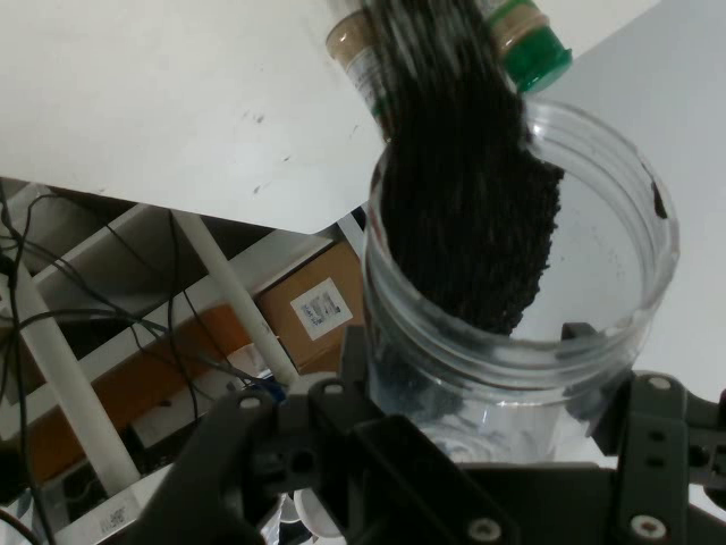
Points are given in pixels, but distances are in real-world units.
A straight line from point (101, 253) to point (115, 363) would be twenty-two centimetres long.
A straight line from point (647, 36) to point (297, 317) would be seventy-nine centimetres long.
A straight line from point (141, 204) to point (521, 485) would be one hundred twenty-nine centimetres long.
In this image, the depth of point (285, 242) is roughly one hundred twenty-seven centimetres.
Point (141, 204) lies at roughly one hundred thirty-one centimetres from the camera.
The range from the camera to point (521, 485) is eleven centimetres.
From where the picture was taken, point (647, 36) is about ninety centimetres away.
